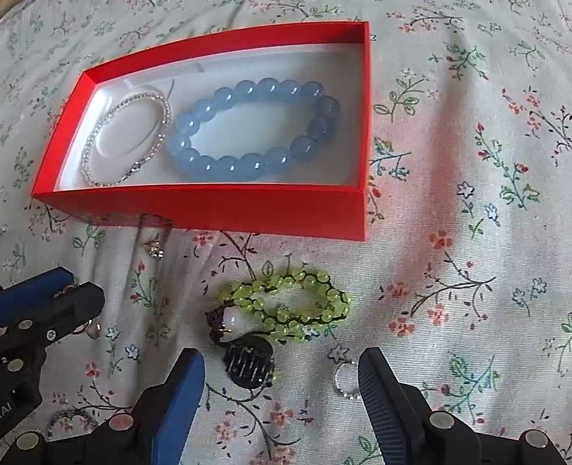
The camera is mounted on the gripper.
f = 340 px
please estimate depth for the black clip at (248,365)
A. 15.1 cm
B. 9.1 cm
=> A.
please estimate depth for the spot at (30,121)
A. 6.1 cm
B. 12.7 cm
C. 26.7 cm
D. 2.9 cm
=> C.
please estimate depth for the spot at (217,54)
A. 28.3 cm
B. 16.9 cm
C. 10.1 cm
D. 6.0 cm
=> B.
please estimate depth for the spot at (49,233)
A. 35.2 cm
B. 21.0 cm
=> B.
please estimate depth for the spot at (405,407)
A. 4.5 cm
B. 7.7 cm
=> B.
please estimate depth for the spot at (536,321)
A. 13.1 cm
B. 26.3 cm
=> A.
